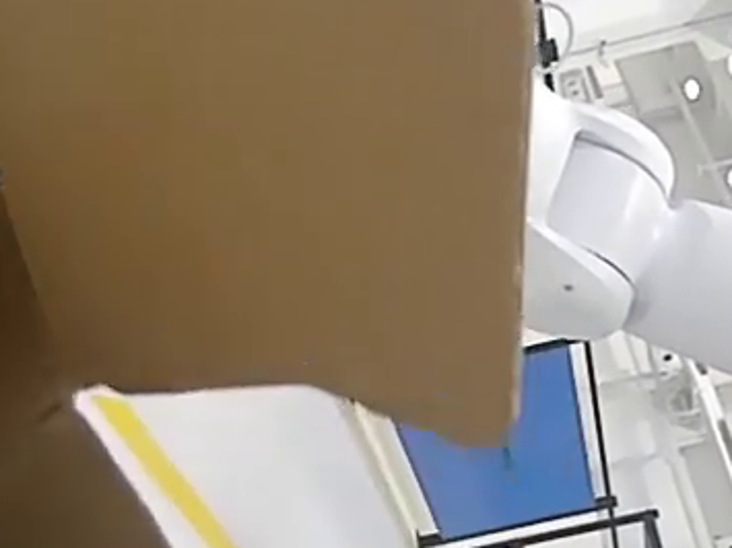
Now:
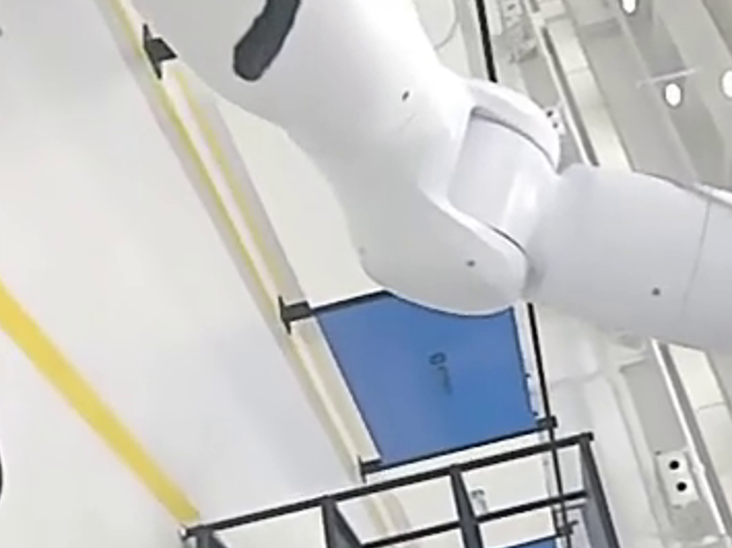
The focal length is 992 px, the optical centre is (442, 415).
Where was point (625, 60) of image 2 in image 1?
[688, 146]
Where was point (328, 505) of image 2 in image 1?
out of view
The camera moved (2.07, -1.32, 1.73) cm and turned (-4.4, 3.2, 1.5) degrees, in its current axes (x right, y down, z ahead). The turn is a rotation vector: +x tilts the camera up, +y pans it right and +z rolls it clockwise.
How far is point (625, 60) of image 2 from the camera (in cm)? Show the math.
In image 1: (688, 146)
Lens distortion: small
With the camera's turn undone = (688, 146) rotated by (4.4, -3.2, -1.5) degrees = (627, 60)
Disparity in x = 627 - 625 = 2 px, too small to triangulate
Depth: about 586.9 cm
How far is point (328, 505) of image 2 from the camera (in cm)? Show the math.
In image 1: out of view, so can't triangulate
Depth: about 257.6 cm
